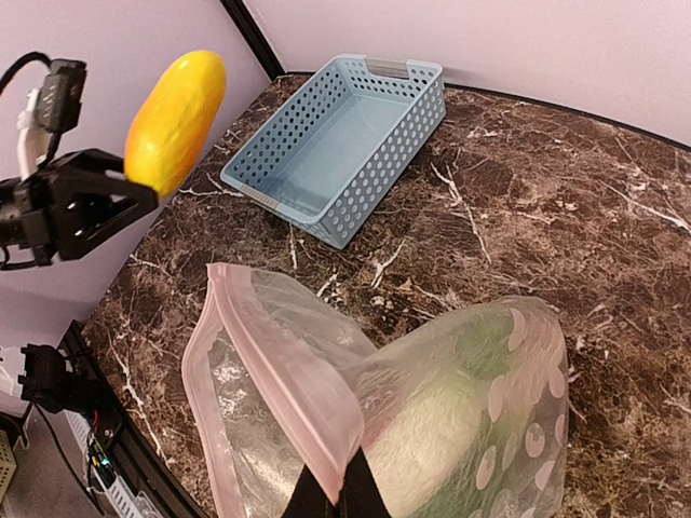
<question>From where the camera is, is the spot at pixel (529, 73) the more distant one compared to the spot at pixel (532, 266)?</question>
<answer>Yes</answer>
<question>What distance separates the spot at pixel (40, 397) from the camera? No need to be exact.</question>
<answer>It's about 0.38 m away.</answer>
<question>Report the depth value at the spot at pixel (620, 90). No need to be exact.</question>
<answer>I'd estimate 0.37 m.</answer>
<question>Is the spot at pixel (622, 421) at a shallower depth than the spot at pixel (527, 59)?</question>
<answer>Yes</answer>
